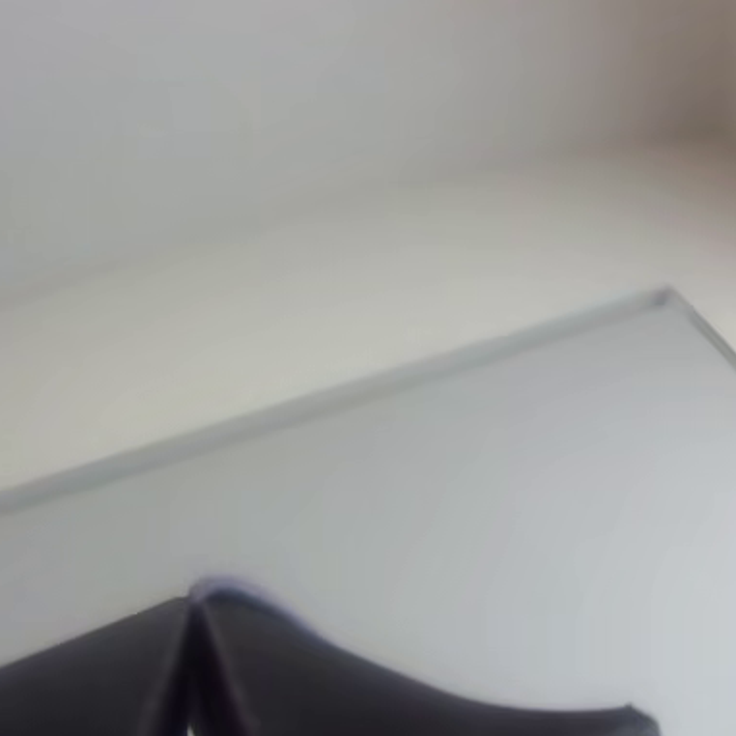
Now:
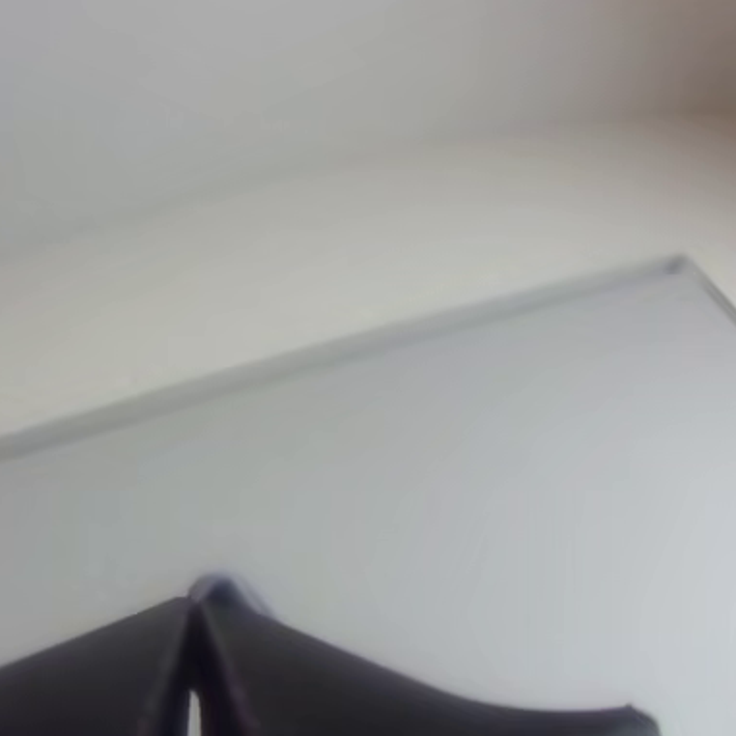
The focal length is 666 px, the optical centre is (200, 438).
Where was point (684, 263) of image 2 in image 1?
[672, 296]
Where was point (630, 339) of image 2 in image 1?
[619, 375]
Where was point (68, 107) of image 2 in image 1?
[55, 155]
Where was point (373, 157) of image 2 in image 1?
[361, 197]
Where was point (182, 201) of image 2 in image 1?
[171, 247]
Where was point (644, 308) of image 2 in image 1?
[633, 343]
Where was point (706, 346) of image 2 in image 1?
[695, 379]
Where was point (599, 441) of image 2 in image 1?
[588, 482]
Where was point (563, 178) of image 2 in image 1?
[550, 212]
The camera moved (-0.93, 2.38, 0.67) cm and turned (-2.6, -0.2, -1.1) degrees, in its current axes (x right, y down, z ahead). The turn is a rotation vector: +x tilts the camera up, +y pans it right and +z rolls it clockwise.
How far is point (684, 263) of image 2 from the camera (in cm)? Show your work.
In image 1: (672, 296)
Lens distortion: too large to triangulate
Depth: about 75.2 cm
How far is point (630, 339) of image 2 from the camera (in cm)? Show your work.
In image 1: (619, 375)
Lens distortion: too large to triangulate
Depth: about 69.8 cm
